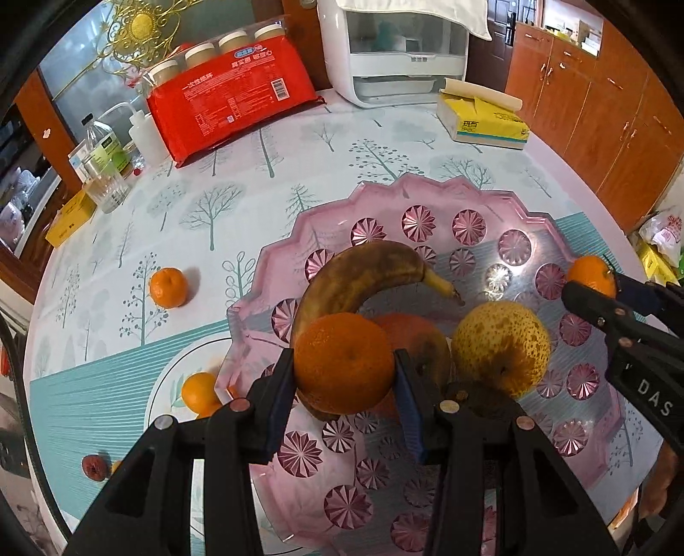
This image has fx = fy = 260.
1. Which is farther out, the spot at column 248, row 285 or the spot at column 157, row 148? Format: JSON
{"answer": "spot at column 157, row 148"}
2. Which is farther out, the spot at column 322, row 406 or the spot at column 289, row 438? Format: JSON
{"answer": "spot at column 289, row 438"}
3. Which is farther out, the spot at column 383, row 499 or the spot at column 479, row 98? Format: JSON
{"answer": "spot at column 479, row 98"}
